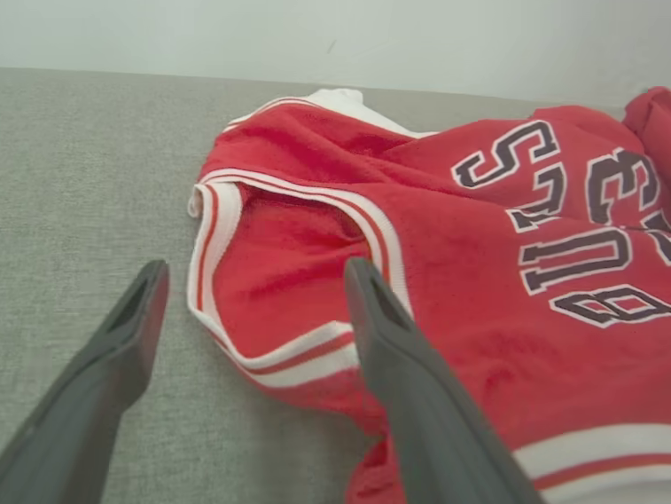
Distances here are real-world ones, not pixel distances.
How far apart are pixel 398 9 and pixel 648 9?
15.98 inches

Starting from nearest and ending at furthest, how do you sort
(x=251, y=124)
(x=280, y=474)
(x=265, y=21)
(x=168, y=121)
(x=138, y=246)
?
1. (x=280, y=474)
2. (x=138, y=246)
3. (x=251, y=124)
4. (x=168, y=121)
5. (x=265, y=21)

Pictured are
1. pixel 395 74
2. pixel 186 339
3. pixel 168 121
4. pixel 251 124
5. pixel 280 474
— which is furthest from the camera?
pixel 395 74

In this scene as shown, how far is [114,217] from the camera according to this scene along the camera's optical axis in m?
0.199

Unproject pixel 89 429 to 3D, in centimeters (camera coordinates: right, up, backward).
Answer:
(-3.9, -2.8, -6.1)

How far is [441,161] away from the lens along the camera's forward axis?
0.253 m

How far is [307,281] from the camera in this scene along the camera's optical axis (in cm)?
19.1

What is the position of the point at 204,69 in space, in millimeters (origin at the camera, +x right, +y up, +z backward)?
(-172, 243, -550)

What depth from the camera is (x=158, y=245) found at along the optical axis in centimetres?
19.3

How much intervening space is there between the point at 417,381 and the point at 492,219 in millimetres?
159

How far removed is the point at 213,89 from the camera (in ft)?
1.197

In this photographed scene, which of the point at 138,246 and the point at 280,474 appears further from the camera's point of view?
the point at 138,246

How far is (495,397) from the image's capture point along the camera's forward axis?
0.163m

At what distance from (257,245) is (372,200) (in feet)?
0.191

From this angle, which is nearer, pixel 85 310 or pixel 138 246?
pixel 85 310

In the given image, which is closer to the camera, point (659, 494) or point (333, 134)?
point (659, 494)

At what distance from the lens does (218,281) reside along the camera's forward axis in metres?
0.182

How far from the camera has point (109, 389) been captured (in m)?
0.070

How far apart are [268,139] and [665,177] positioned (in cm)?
25.5

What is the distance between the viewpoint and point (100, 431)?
65 millimetres

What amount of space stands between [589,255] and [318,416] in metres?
0.166

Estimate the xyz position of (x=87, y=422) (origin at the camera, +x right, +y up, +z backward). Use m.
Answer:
(-0.039, -0.028, -0.061)

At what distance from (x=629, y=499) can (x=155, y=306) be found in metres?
0.156
